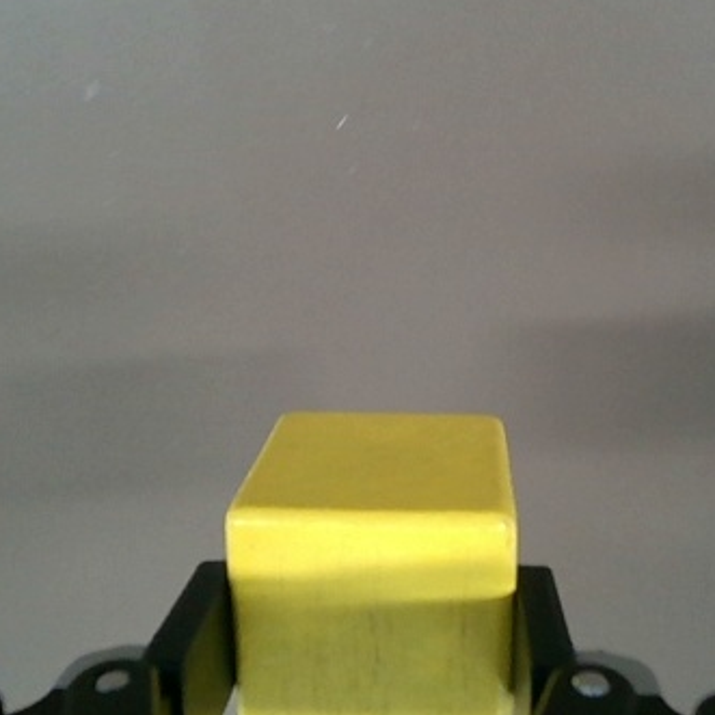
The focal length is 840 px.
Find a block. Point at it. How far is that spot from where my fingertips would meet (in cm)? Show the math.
Where the fingertips would meet: at (380, 612), depth ~ 16.4 cm
Block: at (370, 584), depth ~ 14.0 cm
Ahead = object depth - fingertip depth = 14.0 - 16.4 = -2.4 cm
Right of the fingertips ~ 0.0 cm
Down from the fingertips ~ -1.3 cm
Straight-line distance = sqrt(ahead**2 + right**2 + down**2) = sqrt((-2.4)**2 + 0.0**2 + (-1.3)**2) = 2.7 cm
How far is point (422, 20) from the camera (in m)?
0.31
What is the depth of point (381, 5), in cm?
31.2
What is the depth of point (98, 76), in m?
0.32
